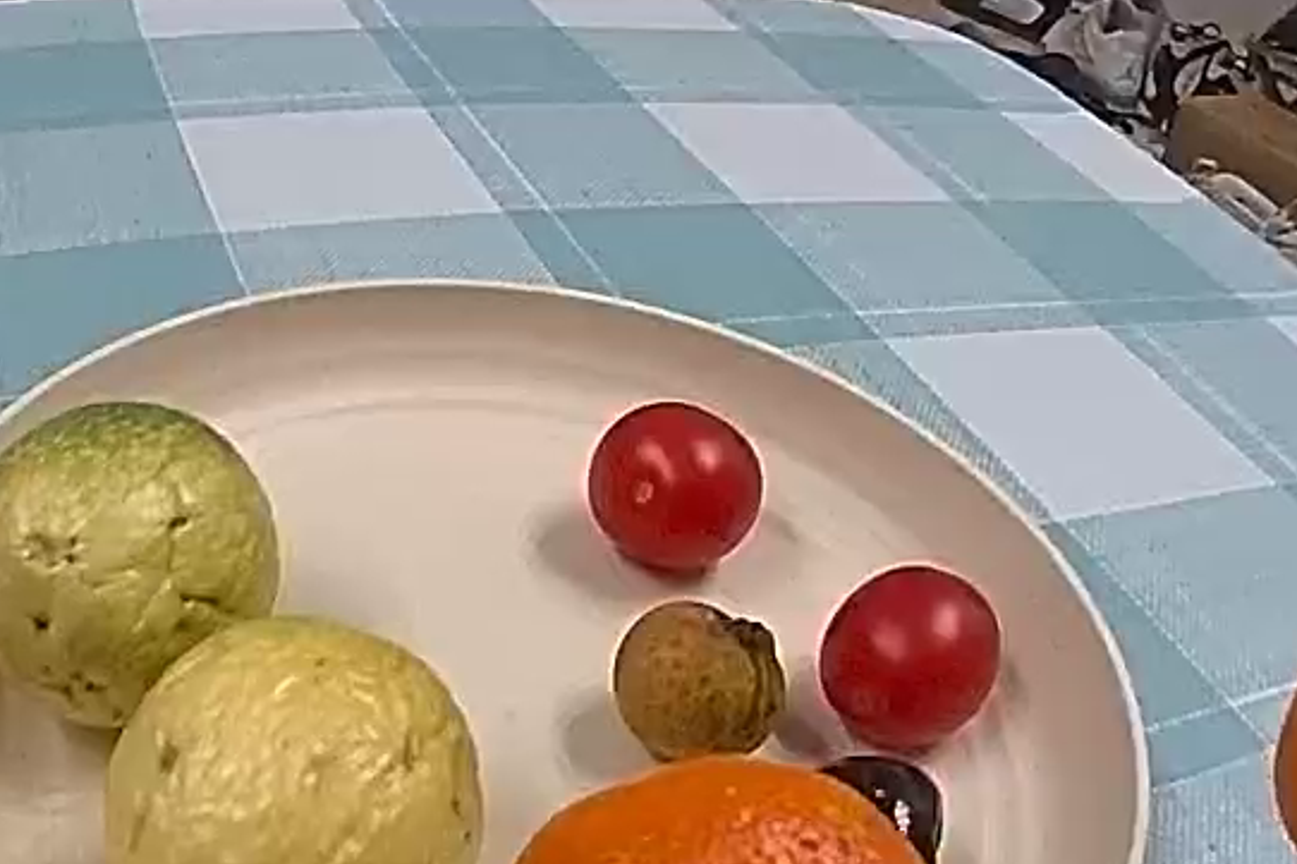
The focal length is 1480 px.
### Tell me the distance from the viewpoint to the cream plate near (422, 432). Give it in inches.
about 12.2 inches

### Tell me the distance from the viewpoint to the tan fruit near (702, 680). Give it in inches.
about 9.7 inches

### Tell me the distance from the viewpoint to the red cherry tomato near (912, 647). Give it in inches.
about 10.4 inches

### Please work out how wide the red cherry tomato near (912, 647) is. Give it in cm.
about 3.4 centimeters

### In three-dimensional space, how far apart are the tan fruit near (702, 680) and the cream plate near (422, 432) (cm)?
about 10.1 centimeters

